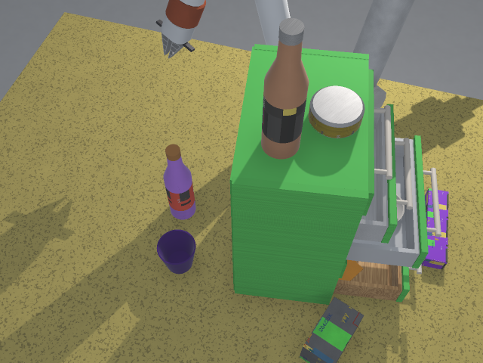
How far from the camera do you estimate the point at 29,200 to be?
1.288 meters

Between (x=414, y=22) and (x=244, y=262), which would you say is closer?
(x=244, y=262)

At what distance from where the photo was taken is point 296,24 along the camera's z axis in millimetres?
650

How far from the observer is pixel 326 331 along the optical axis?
104.0 cm

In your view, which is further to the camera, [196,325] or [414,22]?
[414,22]

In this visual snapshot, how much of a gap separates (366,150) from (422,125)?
650 mm

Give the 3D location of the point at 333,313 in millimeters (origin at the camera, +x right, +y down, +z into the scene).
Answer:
(181, 258, 1060)

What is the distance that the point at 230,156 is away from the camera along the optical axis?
1.359 metres

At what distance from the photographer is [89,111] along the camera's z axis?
1.440m

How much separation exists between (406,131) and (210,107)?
1.700 ft

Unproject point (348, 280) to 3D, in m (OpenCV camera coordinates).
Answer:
(0.229, 0.211, 1.158)

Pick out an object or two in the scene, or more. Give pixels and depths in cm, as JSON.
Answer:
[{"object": "box", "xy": [331, 333], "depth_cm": 103.8}, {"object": "bottle", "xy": [179, 184], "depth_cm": 114.0}]

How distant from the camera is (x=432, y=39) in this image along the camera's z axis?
2716 mm

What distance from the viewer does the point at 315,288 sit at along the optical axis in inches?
42.63

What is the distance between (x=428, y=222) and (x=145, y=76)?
0.841m

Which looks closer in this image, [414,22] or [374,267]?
[374,267]

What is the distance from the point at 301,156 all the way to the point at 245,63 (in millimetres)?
773

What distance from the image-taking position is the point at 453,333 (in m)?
1.113
